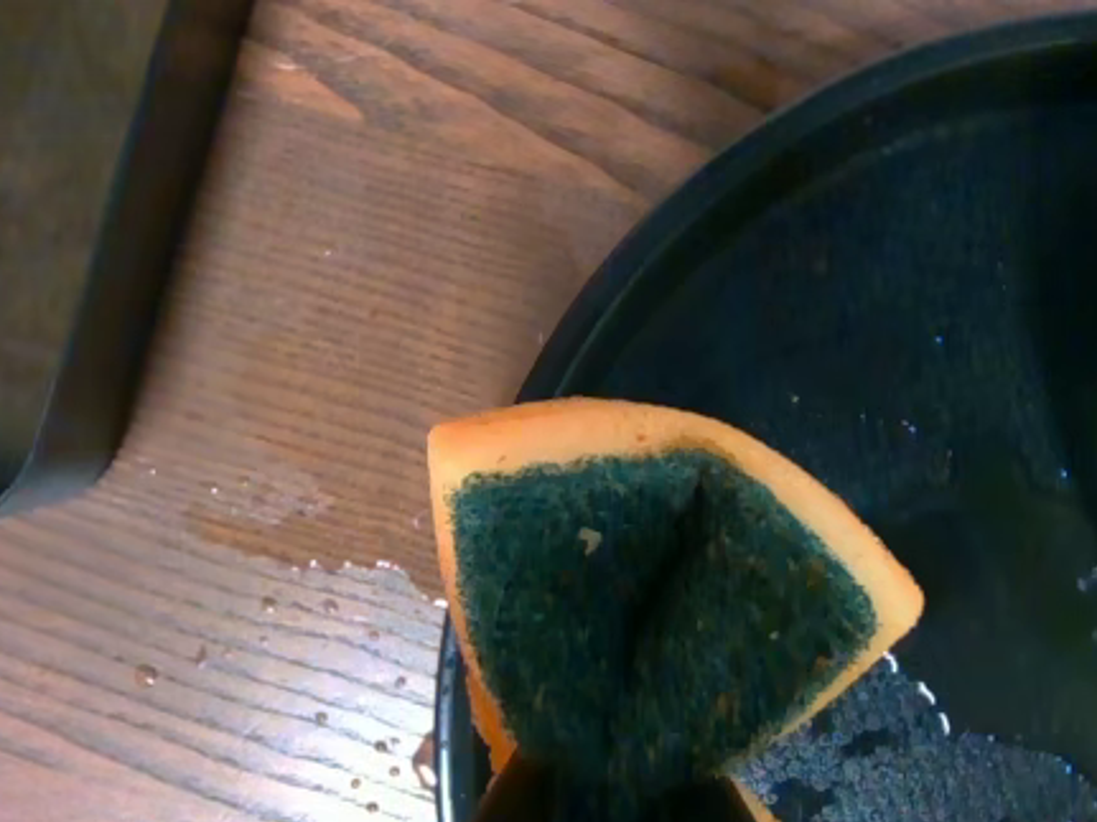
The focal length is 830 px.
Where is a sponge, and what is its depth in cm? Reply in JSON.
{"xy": [685, 596], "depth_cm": 8.2}
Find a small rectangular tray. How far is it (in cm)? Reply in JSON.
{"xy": [6, 123], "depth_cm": 21.1}
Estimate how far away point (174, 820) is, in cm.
20.4
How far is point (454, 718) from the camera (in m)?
0.197
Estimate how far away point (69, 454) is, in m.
0.182
